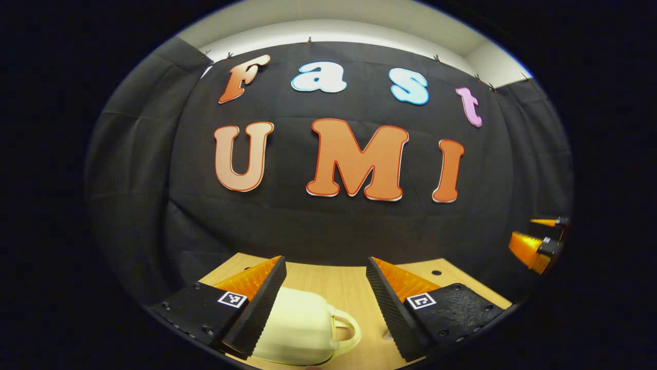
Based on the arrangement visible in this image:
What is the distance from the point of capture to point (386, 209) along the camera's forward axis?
646mm

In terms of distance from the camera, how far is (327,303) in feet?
1.457

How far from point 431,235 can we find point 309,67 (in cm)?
111.5

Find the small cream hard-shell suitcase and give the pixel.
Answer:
[300, 326]

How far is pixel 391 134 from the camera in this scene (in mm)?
584

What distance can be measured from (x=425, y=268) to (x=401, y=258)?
0.516ft

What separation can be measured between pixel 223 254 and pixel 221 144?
0.660 metres

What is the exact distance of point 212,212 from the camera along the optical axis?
649 millimetres

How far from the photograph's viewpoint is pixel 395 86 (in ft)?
1.861

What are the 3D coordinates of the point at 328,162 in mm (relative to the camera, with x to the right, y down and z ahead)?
(1, -106, 597)

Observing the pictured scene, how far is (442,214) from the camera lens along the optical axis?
0.652 metres

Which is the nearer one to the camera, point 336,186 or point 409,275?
point 409,275

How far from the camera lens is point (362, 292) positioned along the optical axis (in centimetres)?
51.1

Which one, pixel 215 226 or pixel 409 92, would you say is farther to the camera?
pixel 215 226

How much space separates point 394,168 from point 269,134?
0.516 metres

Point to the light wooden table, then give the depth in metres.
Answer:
(339,288), 0.549 metres

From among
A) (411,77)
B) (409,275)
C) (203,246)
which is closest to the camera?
(409,275)

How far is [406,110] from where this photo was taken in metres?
0.584

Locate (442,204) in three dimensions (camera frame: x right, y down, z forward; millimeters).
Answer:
(543, 87, 643)
